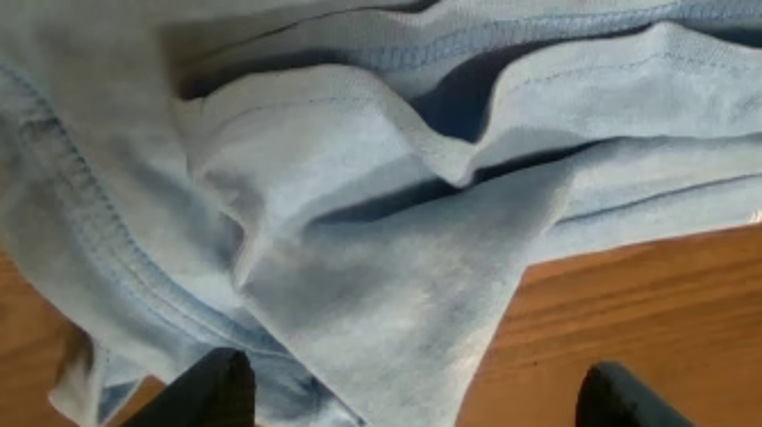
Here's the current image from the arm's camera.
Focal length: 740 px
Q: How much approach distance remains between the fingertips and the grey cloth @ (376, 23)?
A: Approx. 78 millimetres.
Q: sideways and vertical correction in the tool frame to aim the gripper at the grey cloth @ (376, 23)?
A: Left by 9 millimetres and up by 23 millimetres.
